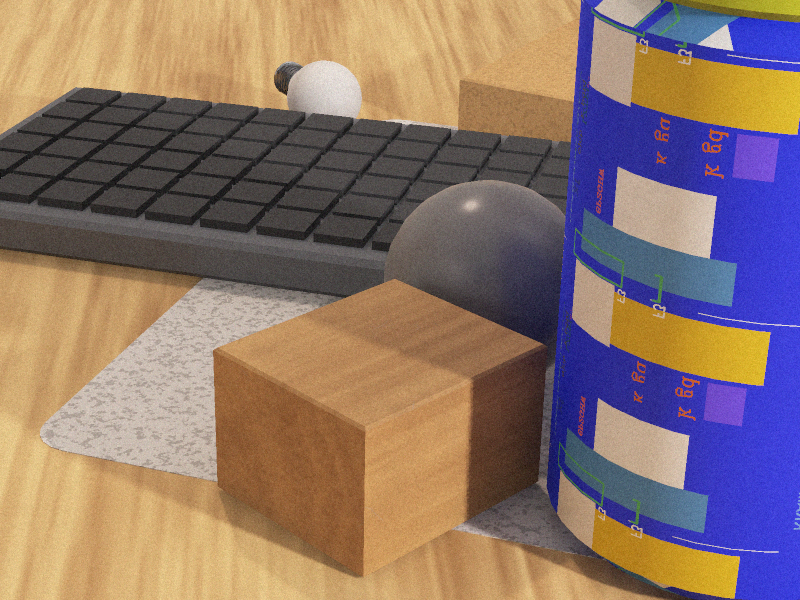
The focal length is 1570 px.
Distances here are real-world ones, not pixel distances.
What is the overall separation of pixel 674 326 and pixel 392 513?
79mm

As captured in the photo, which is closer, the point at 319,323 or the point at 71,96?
the point at 319,323

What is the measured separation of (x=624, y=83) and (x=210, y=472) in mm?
150

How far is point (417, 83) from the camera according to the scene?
2.260 feet

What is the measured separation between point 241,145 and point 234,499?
20.7 centimetres

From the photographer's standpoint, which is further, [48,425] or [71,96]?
[71,96]

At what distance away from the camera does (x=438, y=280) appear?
1.328 ft

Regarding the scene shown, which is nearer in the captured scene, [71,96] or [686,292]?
[686,292]

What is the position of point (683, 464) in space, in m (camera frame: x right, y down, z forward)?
(0.059, 0.034, 0.329)

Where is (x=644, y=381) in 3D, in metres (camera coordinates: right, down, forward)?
(0.051, 0.017, 0.328)

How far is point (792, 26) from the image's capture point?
0.29 meters

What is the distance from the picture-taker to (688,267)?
1.023 feet

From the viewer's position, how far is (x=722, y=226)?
1.002ft

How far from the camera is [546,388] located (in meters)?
0.44

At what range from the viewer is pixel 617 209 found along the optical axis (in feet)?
1.05

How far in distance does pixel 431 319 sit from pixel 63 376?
11.5 centimetres

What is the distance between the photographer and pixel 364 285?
1.577ft

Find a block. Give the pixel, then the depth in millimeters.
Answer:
(378, 421), 339 millimeters
